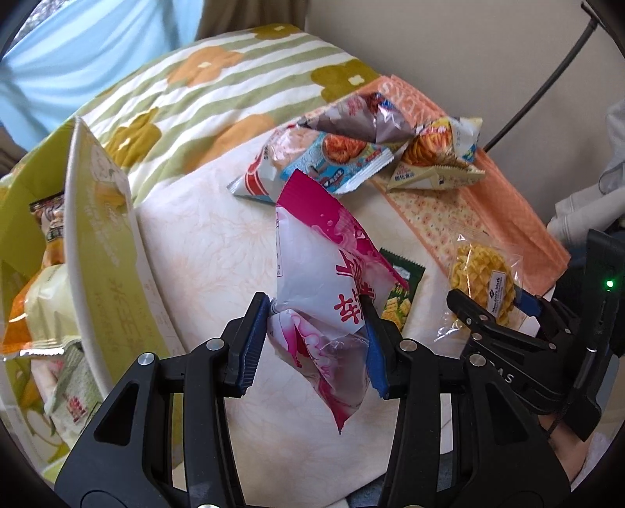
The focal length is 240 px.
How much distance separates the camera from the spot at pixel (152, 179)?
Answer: Close to 430 mm.
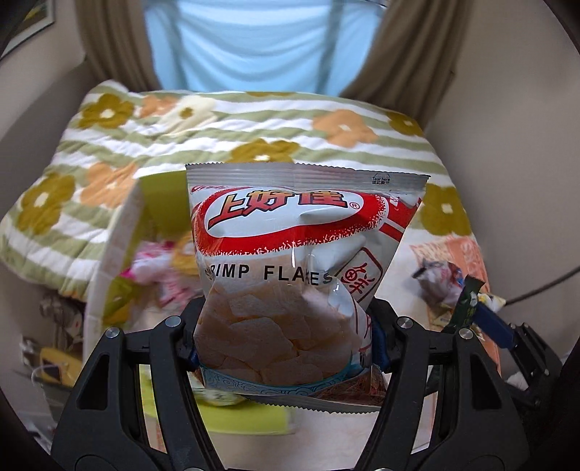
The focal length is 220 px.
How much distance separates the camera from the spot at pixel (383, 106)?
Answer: Close to 1125 mm.
